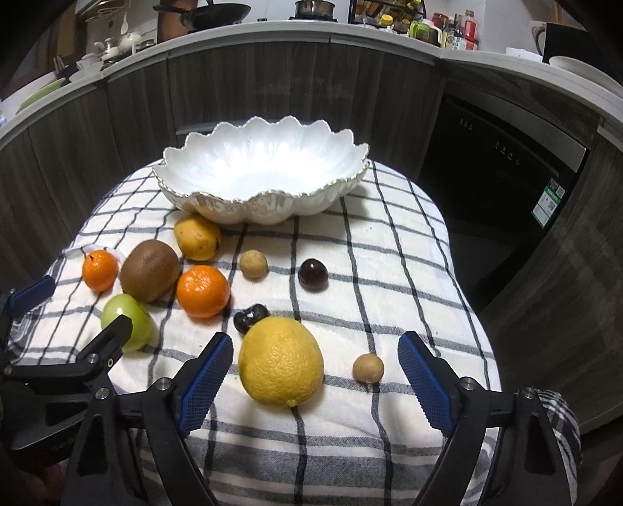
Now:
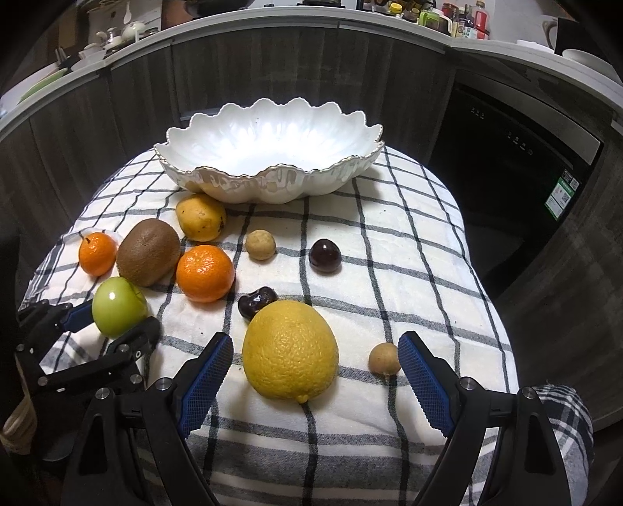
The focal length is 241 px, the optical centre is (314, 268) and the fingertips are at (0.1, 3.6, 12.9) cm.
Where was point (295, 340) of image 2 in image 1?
[284, 352]
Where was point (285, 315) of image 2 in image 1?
[275, 329]
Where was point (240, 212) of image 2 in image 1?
[234, 232]
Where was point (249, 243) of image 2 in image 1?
[243, 263]
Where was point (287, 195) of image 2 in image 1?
[277, 217]
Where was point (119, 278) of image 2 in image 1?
[124, 295]
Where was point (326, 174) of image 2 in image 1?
[313, 198]
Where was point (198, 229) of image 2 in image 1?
[195, 249]
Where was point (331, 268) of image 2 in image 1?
[318, 285]
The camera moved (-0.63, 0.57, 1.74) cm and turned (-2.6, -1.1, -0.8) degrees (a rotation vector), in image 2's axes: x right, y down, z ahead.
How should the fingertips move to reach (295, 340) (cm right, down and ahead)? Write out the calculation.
Same point in image 1: (284, 352)
Lens distortion: small
With the camera's turn undone = (284, 352) rotated by (2.6, 1.1, 0.8) degrees = (288, 339)
Parallax in x = 288 - 295 = -7 px, too small to triangulate
Depth ≈ 11.4 cm
Right of the camera ≈ -0.9 cm
Down from the camera ≈ 3.6 cm
From the fingertips = (right, down, depth) - fingertips = (-0.9, 3.6, 11.4) - (0.1, 3.6, 12.9) = (-1.0, 0.0, -1.5) cm
Would the fingertips close on that exact spot? yes
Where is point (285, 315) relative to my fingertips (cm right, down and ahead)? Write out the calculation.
Same point in image 1: (275, 329)
Lens distortion: small
With the camera's turn undone = (275, 329) rotated by (2.6, 1.1, 0.8) degrees = (279, 317)
Parallax in x = 279 - 285 = -6 px, too small to triangulate
Depth ≈ 12.5 cm
Right of the camera = (x - centre x) · depth / focal length = (285 - 314) · 12.5 / 241 = -1.5 cm
Down from the camera = (y - centre y) · depth / focal length = (315 - 268) · 12.5 / 241 = 2.4 cm
From the fingertips = (right, down, depth) - fingertips = (-1.5, 2.4, 12.5) - (0.1, 3.6, 12.9) = (-1.6, -1.2, -0.4) cm
Would the fingertips close on that exact spot? maybe
